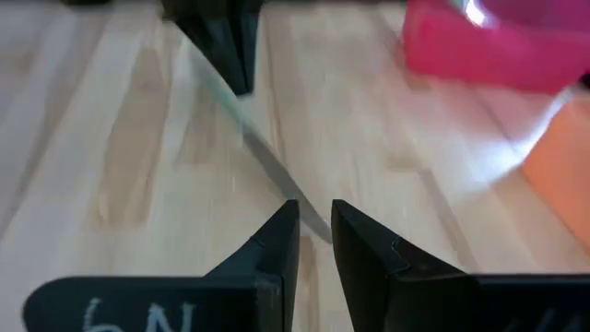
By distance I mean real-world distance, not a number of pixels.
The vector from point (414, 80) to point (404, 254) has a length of 29.9 centimetres.
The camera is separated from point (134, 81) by 29.3 centimetres.
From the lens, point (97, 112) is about 26.3 centimetres away.
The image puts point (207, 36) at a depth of 21.0 centimetres.
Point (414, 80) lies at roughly 32.3 centimetres from the camera.
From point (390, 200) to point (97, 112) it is 26.0 centimetres.
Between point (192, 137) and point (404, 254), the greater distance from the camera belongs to point (192, 137).
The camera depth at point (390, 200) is 22.7 centimetres.
